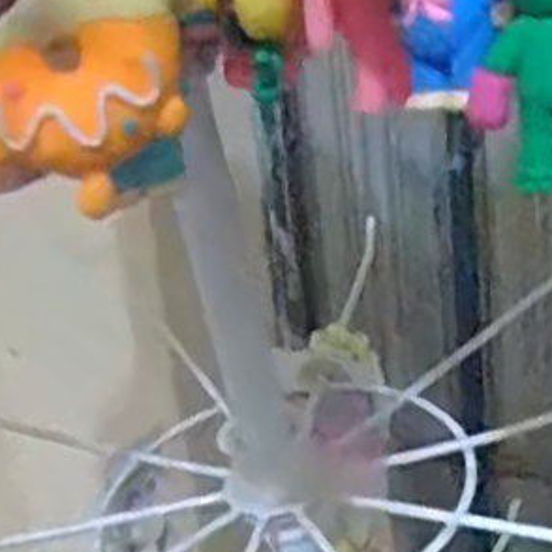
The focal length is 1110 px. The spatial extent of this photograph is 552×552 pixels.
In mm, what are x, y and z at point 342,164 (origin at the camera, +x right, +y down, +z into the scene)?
(55, -91, 912)

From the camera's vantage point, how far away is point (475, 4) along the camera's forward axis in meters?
0.204

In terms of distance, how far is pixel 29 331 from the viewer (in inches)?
37.79

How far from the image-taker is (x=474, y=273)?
0.830 meters

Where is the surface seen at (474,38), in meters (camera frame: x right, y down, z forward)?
(0.036, -0.043, 0.205)

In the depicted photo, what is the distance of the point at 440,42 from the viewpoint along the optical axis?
20.9cm

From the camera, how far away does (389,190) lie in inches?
36.51

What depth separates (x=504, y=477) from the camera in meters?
0.821

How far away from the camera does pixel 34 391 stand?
1009 mm

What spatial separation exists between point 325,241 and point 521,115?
72.9cm

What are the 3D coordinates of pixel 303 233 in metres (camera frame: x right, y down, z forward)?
(0.022, -0.034, 0.910)

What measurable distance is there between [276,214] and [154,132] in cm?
71.2

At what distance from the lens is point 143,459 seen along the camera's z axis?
0.444 metres

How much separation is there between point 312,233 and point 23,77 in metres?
0.748

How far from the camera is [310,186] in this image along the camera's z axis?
903 millimetres
